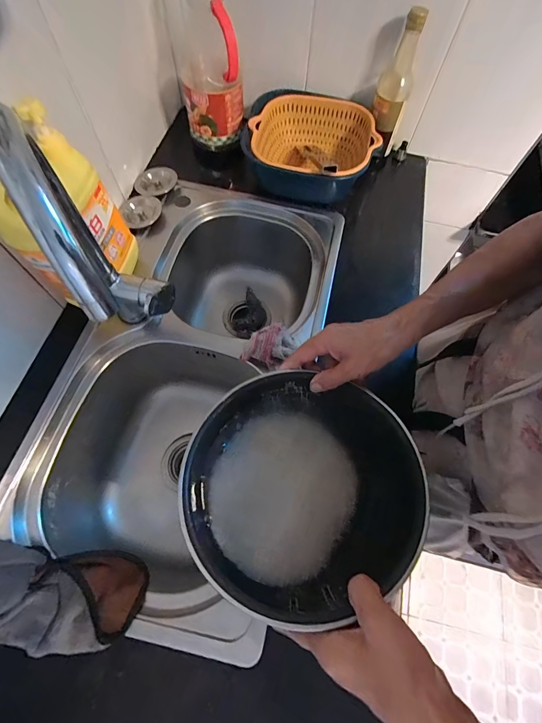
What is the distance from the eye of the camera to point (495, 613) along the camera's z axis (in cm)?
112.7

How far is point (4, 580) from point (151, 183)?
678 millimetres

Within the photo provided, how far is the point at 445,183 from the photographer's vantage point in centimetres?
83.0

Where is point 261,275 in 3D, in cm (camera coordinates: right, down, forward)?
(-2.0, -20.5, 79.8)

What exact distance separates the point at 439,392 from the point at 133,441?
53.1 cm

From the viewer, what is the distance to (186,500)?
0.33 meters

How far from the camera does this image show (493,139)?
104.7 centimetres

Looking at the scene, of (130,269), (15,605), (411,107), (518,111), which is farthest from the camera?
(518,111)

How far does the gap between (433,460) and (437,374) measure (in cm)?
10.7

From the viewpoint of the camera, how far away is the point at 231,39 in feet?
1.85

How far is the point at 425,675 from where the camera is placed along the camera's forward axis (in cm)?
22.6

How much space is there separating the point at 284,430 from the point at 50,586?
32.4cm

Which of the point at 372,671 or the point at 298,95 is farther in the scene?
the point at 298,95

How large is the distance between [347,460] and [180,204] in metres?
0.58

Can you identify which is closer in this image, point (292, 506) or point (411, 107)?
point (292, 506)

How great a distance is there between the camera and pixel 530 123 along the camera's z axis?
0.99m

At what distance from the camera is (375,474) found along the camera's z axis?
0.43 meters

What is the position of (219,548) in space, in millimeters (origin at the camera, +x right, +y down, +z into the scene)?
(-53, 197, 363)

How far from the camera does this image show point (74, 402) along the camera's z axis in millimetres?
540

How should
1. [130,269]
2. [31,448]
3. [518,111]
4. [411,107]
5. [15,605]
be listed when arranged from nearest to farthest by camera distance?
[15,605] → [31,448] → [130,269] → [411,107] → [518,111]

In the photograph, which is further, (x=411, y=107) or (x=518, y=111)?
(x=518, y=111)

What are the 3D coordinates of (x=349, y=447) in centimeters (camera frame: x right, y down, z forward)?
(10.2, 11.1, 43.5)

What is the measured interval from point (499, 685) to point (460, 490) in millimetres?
1211
